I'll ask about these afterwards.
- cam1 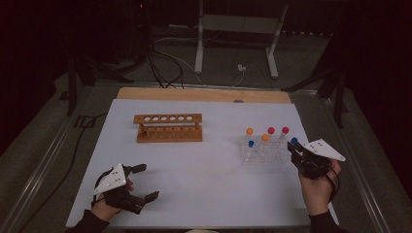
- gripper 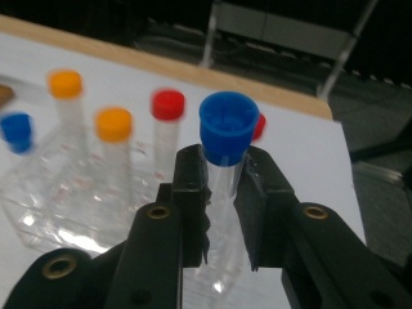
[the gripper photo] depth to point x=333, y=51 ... 159 cm
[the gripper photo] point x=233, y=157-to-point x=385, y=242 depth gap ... 99 cm
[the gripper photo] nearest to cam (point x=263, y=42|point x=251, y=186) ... point x=251, y=186
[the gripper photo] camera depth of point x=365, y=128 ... 159 cm
